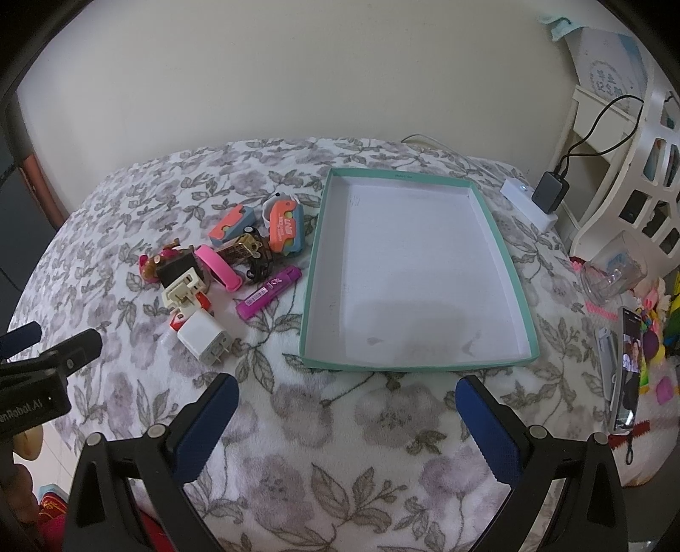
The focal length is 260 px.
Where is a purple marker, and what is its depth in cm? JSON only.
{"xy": [256, 301], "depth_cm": 26.2}
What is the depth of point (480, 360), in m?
0.233
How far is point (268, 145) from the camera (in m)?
0.490
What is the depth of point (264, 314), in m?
0.265
